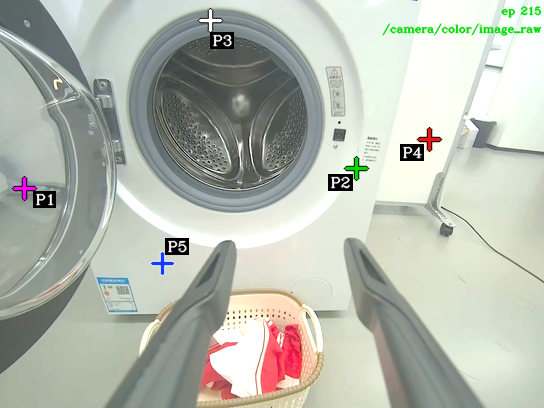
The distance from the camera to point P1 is 296 millimeters.
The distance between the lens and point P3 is 389 millimeters.
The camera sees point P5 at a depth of 550 millimeters.
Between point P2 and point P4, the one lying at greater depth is point P4.
